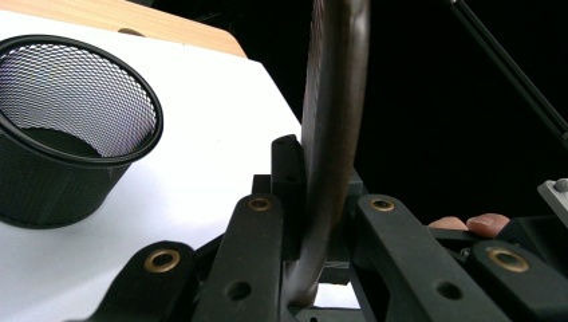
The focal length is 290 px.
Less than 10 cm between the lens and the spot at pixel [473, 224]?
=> no
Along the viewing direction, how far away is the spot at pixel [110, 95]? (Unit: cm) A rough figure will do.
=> Roughly 21 cm.
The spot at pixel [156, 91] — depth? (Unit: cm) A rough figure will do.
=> 34 cm from the camera.
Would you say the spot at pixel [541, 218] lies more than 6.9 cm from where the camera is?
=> yes
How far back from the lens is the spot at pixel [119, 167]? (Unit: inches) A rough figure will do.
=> Close to 6 in.
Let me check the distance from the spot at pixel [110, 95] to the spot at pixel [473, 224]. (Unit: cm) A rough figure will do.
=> approx 25 cm
